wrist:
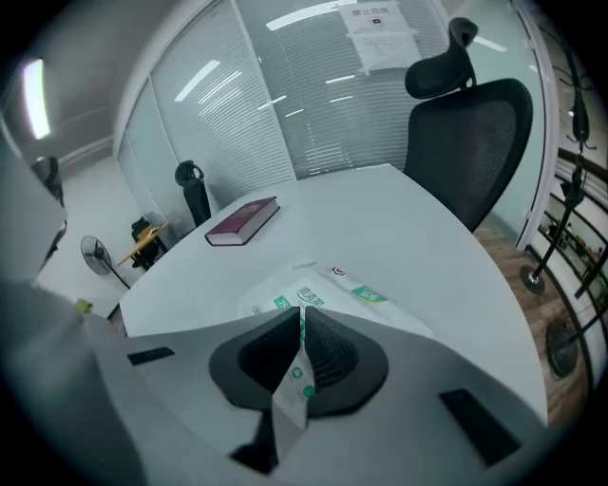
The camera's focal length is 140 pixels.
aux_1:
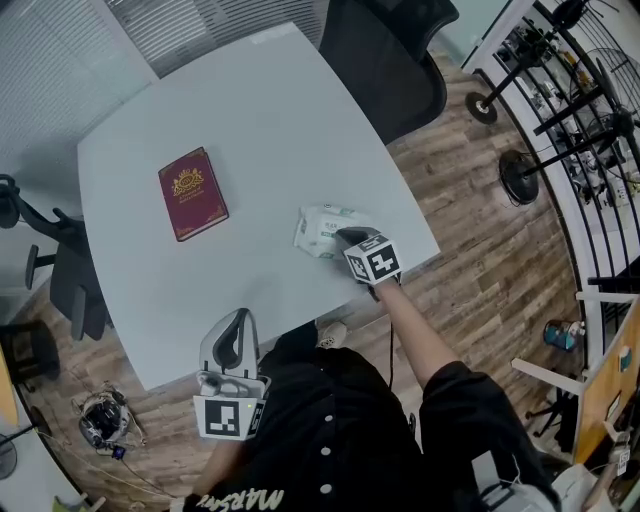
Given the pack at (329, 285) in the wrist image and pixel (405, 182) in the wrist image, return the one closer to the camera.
the pack at (329, 285) in the wrist image

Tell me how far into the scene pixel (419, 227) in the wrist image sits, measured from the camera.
216 mm

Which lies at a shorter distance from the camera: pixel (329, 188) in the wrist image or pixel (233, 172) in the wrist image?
pixel (329, 188) in the wrist image

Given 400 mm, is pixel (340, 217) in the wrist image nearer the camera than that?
yep

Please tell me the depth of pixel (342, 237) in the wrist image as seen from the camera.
258 mm

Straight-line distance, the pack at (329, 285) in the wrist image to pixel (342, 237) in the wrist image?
126 mm

